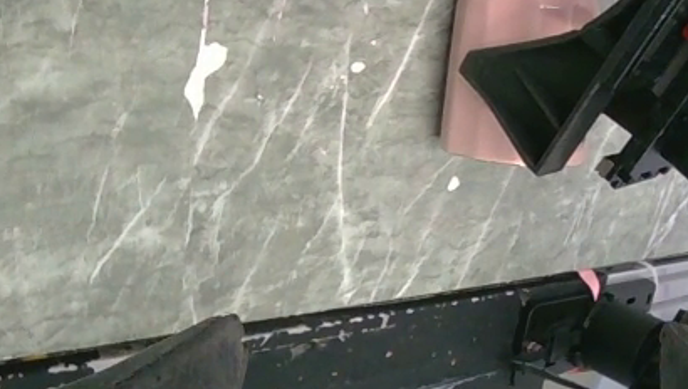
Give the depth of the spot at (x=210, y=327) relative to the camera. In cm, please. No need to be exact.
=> Around 14 centimeters.
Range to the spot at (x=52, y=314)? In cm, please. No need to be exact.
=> Its depth is about 32 centimeters.
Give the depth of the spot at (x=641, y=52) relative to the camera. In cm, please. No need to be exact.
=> I'd say 28 centimeters.
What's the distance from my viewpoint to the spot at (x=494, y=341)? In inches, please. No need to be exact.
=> About 20 inches.
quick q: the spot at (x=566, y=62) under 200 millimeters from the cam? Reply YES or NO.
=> NO
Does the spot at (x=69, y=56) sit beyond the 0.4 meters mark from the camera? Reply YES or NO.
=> NO
